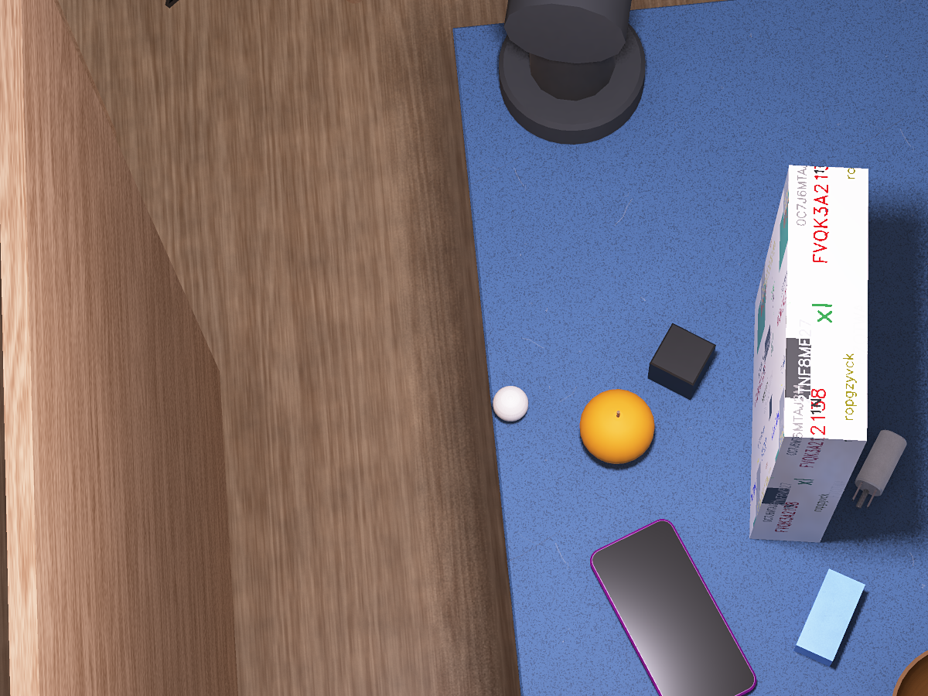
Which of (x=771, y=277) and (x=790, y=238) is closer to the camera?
(x=790, y=238)

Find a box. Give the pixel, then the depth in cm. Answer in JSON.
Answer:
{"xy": [810, 354], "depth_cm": 148.0}

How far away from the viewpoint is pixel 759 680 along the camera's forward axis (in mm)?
1683

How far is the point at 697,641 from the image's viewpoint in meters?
1.687

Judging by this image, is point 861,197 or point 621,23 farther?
point 621,23

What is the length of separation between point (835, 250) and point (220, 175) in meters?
1.411

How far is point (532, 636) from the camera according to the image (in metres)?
1.701

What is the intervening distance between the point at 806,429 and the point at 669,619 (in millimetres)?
289

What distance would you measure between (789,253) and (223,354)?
1311 millimetres

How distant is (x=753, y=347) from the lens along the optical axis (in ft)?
5.825

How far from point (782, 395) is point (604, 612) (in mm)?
298

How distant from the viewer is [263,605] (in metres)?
2.591

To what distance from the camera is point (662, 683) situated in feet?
5.501

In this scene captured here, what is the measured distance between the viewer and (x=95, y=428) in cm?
179.2

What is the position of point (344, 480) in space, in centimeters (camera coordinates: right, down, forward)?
(-14.7, 16.3, 264.0)

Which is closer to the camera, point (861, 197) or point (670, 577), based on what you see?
point (861, 197)

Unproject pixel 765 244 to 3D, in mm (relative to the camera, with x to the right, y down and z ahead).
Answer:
(253, -87, 1806)

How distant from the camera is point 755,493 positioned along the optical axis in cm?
167.9

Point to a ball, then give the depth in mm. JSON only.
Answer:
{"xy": [510, 403], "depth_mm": 1737}
